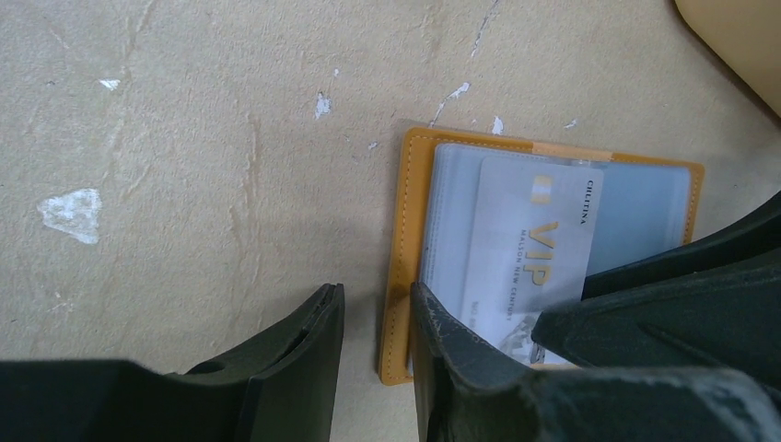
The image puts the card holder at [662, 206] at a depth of 7.1 inches.
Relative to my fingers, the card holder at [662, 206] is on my right.
